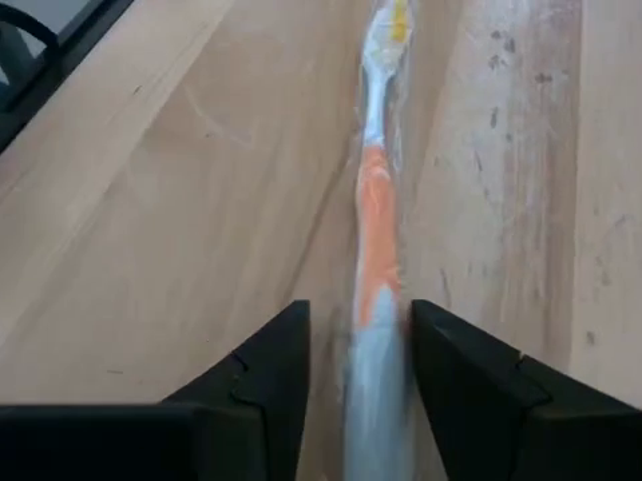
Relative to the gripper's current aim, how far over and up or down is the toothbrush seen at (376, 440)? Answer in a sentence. You'd go 0.2 centimetres to the right and 1.5 centimetres down.
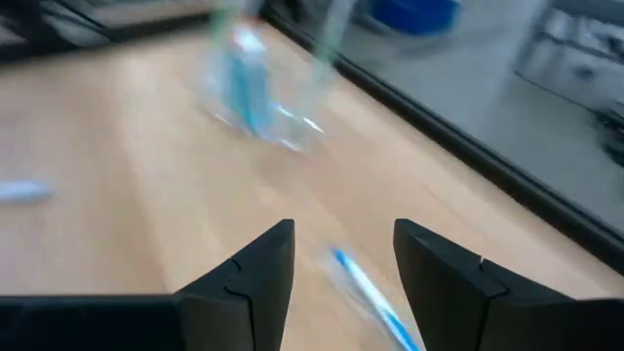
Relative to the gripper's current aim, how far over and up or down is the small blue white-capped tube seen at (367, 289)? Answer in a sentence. You'd go 2.9 centimetres to the right and 10.4 centimetres down.
